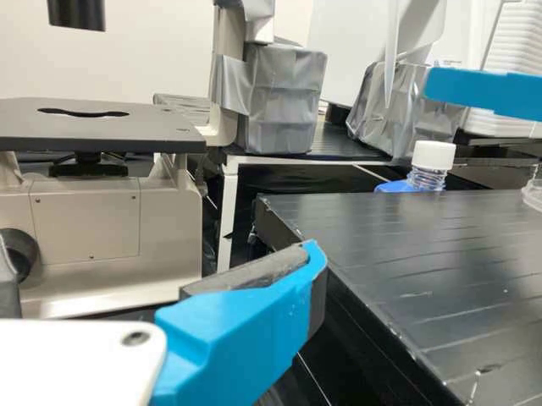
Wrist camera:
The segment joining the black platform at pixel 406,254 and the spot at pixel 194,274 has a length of 10.4 in.
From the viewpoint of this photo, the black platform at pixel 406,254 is 8.8 in away.
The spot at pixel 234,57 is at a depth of 14.6 in.
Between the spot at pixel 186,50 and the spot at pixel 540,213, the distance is 34.9 in.
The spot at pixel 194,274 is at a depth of 16.6 in.
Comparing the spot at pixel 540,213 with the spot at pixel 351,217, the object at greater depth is the spot at pixel 540,213.
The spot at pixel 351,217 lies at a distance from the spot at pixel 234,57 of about 8.3 in.
